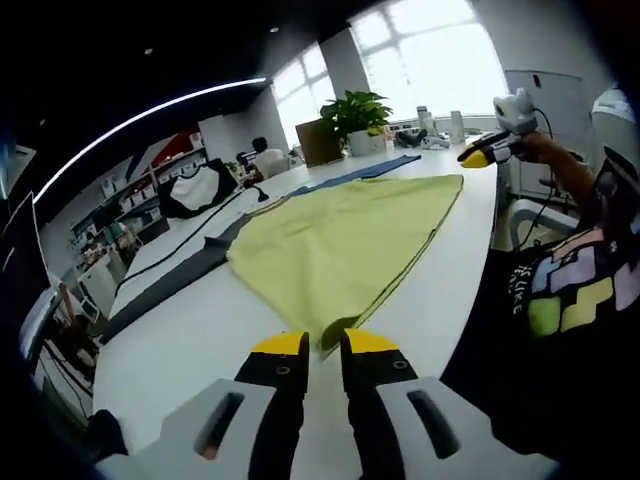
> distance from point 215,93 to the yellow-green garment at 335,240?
195.1 inches
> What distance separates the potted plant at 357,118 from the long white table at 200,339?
42.0 inches
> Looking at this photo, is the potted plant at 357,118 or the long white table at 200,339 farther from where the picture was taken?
the potted plant
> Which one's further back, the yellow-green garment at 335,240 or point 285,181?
point 285,181
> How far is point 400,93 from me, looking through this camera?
81.9 inches
